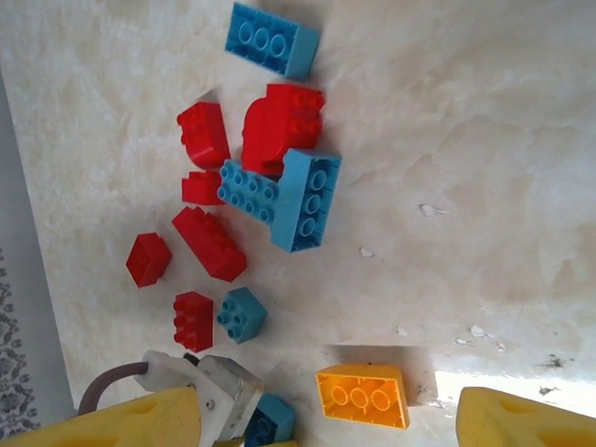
(1) distance from fingertips to the blue lego at (269, 40) in cm? Reply in plain English.
Solution: The gap from the gripper tips to the blue lego at (269, 40) is around 24.4 centimetres.
(2) if the hand moves 50 centimetres straight ahead, does it still fall short of the blue brick at (242, 315)
Answer yes or no.
Solution: No
(3) Which way is the small orange plastic studded brick at (359, 393) from the fingertips, left or right, and how far in cm? Reply in plain English.
Solution: The arm's lateral step to align the jaws with the small orange plastic studded brick at (359, 393) is 2.2 centimetres to the right.
(4) Is the blue brick at (242, 315) leftwards compared to the claw? Answer yes or no.
Solution: Yes
